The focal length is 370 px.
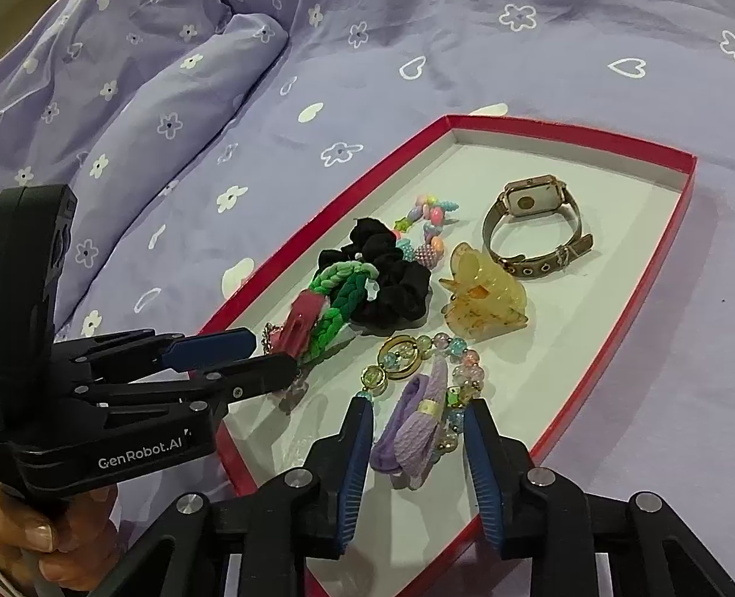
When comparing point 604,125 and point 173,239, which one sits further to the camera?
point 173,239

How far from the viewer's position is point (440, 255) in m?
0.215

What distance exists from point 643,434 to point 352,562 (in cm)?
12.9

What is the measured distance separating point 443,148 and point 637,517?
0.299 m

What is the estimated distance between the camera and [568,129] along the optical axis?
206mm

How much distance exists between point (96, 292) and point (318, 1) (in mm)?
575

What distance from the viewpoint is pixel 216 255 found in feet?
1.093

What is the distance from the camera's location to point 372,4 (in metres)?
0.392

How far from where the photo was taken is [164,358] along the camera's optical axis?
7.13 inches

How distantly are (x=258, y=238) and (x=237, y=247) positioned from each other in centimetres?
2.6

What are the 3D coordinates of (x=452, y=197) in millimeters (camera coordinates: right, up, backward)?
(58, 71, -248)

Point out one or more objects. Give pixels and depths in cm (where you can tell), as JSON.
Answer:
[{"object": "red-rimmed tray", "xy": [547, 371], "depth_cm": 14.1}, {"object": "purple hair tie", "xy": [412, 429]}]

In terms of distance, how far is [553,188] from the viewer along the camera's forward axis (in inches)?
7.31

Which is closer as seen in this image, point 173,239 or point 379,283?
point 379,283

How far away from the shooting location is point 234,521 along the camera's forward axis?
6.9 centimetres

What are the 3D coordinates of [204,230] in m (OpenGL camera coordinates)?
(-0.183, 0.075, -0.377)

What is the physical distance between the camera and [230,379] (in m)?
0.153

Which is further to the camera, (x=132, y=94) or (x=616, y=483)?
(x=132, y=94)
